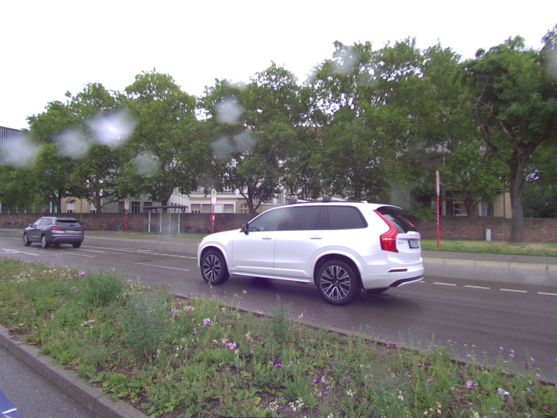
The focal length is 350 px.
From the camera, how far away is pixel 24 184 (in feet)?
140

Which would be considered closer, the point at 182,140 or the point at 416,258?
the point at 416,258

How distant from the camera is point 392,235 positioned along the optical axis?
5387 mm

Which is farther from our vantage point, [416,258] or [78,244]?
[78,244]

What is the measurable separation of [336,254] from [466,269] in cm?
186

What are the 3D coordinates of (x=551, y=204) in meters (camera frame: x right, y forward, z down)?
(49.80, 66.76, -0.78)

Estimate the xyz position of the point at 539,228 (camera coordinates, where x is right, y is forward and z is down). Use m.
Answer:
(25.14, 35.22, 1.84)

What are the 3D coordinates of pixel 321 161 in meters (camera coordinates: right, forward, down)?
(3.77, 30.87, -4.03)

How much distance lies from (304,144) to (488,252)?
3471 cm

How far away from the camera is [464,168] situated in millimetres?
30393

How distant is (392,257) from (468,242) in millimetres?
1013

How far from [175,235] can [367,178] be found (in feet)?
71.1

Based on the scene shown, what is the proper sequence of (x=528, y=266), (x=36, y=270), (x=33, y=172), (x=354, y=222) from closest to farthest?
(x=354, y=222)
(x=36, y=270)
(x=528, y=266)
(x=33, y=172)

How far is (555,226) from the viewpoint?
35351mm

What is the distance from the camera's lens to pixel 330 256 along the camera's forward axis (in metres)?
5.91

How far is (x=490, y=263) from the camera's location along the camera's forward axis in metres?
4.67

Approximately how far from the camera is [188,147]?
32974mm

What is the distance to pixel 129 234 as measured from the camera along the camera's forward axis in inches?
1393

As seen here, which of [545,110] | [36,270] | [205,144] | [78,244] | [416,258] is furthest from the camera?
[205,144]

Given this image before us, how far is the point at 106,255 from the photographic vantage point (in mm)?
15618

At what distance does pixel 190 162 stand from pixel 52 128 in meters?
19.5

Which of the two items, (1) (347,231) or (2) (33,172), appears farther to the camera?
(2) (33,172)

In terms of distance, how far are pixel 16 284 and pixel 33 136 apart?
39964mm
